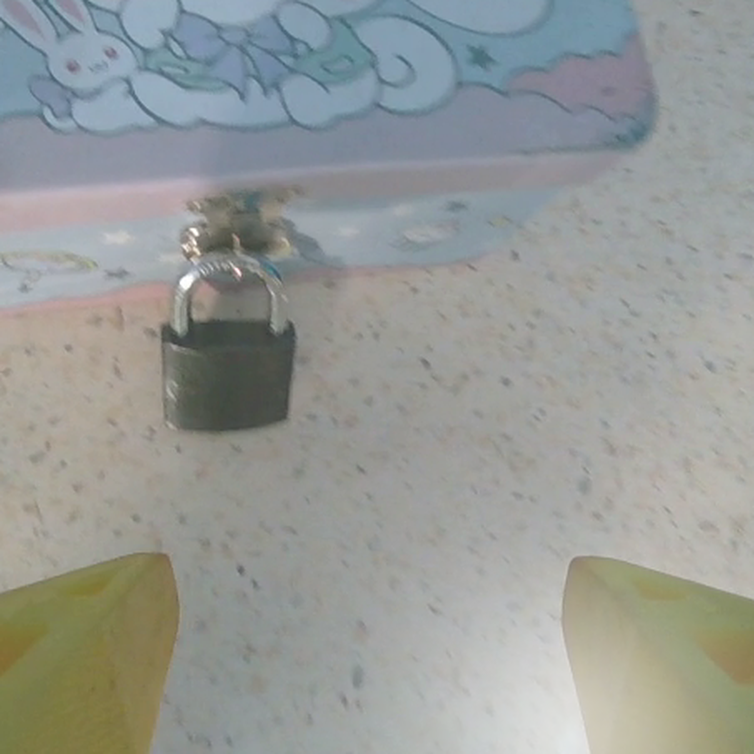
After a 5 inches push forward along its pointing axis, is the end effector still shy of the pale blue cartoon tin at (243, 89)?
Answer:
no
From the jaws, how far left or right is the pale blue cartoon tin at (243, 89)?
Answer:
0.9 inches left
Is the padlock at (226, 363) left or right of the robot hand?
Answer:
left
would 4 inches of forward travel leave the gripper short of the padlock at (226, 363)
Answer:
no
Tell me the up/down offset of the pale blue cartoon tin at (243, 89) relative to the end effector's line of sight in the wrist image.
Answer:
2.5 inches up
